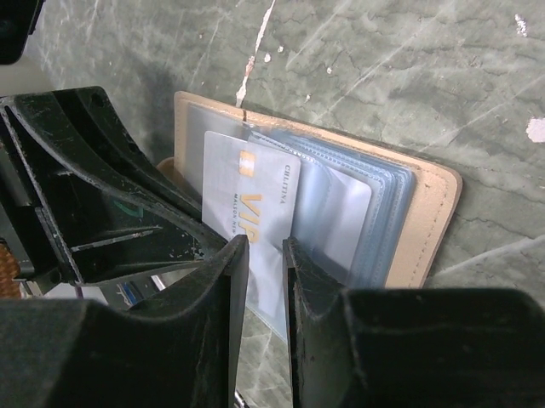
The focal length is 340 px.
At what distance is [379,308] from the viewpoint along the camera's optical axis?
0.108ft

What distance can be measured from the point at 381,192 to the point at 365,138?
0.084 ft

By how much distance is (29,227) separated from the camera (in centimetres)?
16.5

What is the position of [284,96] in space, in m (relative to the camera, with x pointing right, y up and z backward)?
(0.003, 0.048, -0.154)

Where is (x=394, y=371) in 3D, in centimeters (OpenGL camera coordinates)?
(1.0, -1.5, -2.9)

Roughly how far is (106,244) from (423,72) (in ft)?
0.542

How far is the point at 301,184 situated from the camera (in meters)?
0.139

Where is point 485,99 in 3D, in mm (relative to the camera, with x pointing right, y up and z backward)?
(64, 31, -102)

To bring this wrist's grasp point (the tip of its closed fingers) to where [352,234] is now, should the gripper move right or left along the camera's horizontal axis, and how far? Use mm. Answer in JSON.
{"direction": "right", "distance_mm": 31}

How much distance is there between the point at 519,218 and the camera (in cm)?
10.1

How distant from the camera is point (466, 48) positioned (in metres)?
0.103

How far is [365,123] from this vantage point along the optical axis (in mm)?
130

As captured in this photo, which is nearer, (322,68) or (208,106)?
(322,68)

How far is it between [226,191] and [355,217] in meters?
0.070

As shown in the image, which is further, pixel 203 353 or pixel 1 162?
pixel 1 162

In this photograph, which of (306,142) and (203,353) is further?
(306,142)

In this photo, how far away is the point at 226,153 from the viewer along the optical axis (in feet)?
0.530

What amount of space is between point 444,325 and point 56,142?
17.3cm

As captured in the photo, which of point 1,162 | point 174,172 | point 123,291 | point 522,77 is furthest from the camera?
point 123,291

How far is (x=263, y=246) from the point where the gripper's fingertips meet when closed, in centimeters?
1.3

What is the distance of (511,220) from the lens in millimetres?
103

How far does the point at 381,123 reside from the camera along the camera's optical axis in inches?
4.94

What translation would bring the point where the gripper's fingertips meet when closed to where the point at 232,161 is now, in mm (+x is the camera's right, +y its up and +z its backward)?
(-19, 36, -10)

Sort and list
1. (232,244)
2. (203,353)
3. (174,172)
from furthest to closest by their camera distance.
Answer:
(174,172) > (232,244) > (203,353)

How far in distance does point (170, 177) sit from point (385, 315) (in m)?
0.200

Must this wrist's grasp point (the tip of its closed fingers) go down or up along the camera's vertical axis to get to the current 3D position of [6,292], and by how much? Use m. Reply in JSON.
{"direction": "down", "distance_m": 0.030}

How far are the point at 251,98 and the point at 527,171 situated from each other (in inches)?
4.72
